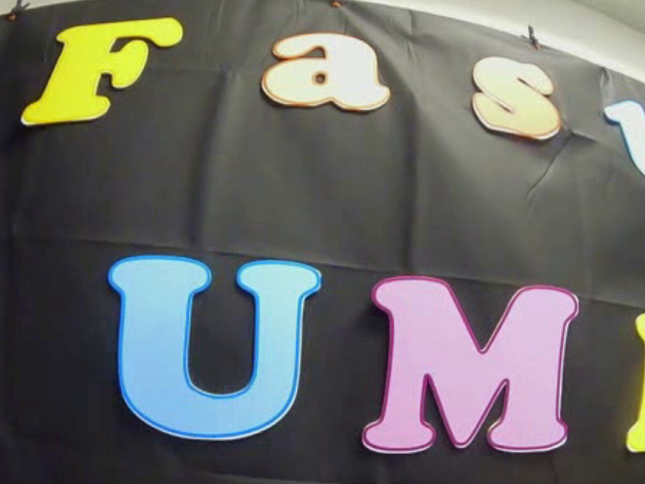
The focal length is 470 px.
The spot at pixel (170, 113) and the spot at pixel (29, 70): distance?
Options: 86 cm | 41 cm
41 cm
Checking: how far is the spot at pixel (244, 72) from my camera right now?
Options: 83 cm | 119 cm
83 cm
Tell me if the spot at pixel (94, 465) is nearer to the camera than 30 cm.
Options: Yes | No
No
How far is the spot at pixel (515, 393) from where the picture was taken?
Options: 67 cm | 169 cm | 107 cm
67 cm
